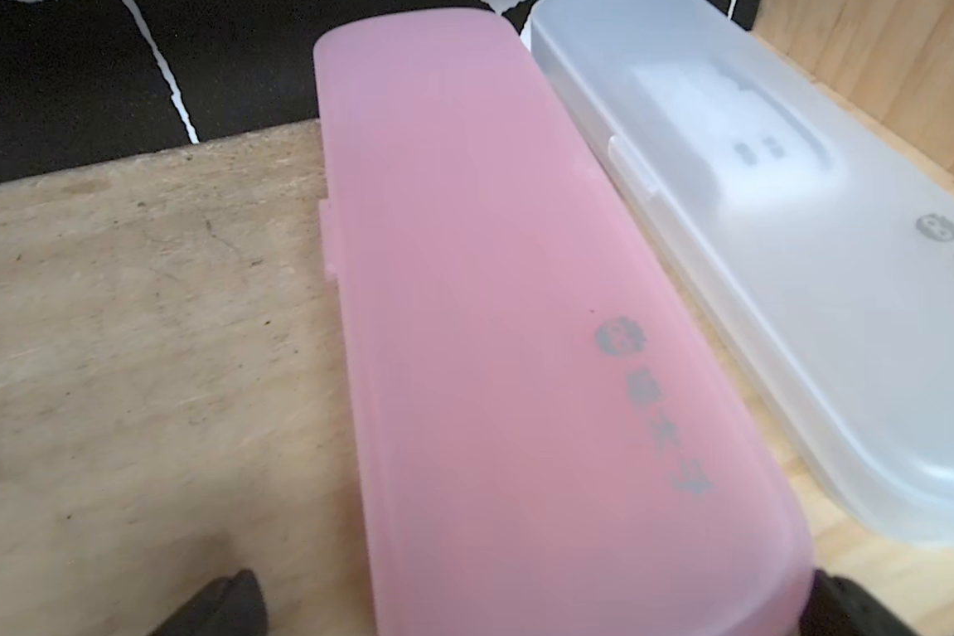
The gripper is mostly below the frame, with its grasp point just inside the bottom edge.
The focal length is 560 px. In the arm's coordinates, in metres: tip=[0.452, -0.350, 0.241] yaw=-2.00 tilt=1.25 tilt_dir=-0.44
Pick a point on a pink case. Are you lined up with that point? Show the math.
Pink case: pixel (507, 356)
Where the gripper would land if it went straight down: (532, 602)
Gap right in the image ≈ -0.005 m
Gap up in the image ≈ 0.038 m
Image right, in the arm's axes = (cos(yaw), sin(yaw)) = (cos(-2.00), sin(-2.00)) = (-0.416, -0.909)
Image up, in the arm's axes = (-sin(yaw), cos(yaw)) = (0.909, -0.416)
Move = gap right × image right + gap up × image up = -0.005 × (-0.416, -0.909) + 0.038 × (0.909, -0.416) = (0.037, -0.011) m
New position = tip + move = (0.452, -0.350) + (0.037, -0.011) = (0.489, -0.361) m
Length of the move = √(0.037² + (-0.011)²) = 0.039 m
Lined up (within 0.02 m)? 0.039 ≥ 0.02, so no
